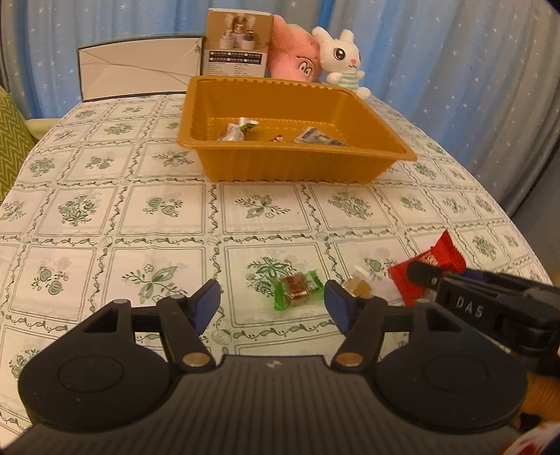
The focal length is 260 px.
Operator: How far into the scene is the white flat box located at (140, 70), counting from the camera? Tell me briefly.
Robot: The camera is 0.411m from the white flat box located at (140, 70).
Operator: By what amount is the pink plush located at (298, 63) deeper than the orange tray located at (280, 168)? Tell me briefly.
Robot: Close to 0.220m.
Operator: Is pixel (259, 178) nearer the camera than the white rabbit plush located at (341, 60) is? Reply YES or NO.
Robot: YES
Operator: Which one is closer up, the printed box located at (238, 46) or the green-wrapped candy located at (298, 289)? Tell me briefly.
Robot: The green-wrapped candy is nearer the lens.
Operator: Give me the difference in range between pixel (320, 193) and pixel (292, 280), the first being farther. Tell me briefly.
Robot: 0.103m.
Operator: Would you say pixel (151, 246) lies more than 0.31m from where the camera is? Reply YES or NO.
Robot: NO
Operator: Can you tell how far pixel (477, 215) is from the camera? Tell me briefly.
Robot: Depth: 0.333m.
Operator: What's the depth of pixel (111, 232) in this frame? Tell me briefly.
Robot: Close to 0.209m.
